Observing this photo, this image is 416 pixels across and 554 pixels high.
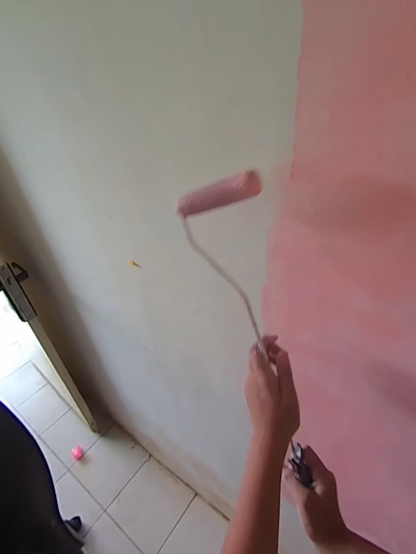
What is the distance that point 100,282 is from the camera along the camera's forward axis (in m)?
0.949

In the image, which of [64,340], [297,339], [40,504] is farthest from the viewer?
[64,340]

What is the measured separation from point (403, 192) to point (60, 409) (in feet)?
7.889

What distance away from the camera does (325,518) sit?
1.372 feet

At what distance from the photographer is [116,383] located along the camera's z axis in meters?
1.354

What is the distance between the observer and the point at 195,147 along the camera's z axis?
0.622 metres

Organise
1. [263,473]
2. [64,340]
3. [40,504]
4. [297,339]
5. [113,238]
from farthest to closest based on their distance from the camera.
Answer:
[64,340]
[40,504]
[113,238]
[297,339]
[263,473]

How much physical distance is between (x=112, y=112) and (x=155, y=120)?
0.266 ft

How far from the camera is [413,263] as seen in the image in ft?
1.049

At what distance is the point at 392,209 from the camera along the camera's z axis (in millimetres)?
307

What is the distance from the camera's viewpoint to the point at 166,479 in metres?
1.525

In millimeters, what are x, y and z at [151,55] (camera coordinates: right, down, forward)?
(-104, -408, 555)

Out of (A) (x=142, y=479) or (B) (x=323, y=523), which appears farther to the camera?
(A) (x=142, y=479)

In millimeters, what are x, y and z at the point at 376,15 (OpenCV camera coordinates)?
(133, -207, 238)

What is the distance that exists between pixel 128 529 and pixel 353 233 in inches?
65.90

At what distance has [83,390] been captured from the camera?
1.565 metres

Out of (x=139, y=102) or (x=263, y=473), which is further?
(x=139, y=102)

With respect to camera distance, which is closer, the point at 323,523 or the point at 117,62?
the point at 323,523

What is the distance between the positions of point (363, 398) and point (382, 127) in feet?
1.284

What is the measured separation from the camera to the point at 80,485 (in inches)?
60.40

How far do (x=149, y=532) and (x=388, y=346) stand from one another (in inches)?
60.21

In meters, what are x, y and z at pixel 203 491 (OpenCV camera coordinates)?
(-0.022, 1.020, 1.434)

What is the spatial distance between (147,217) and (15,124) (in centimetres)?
48.0
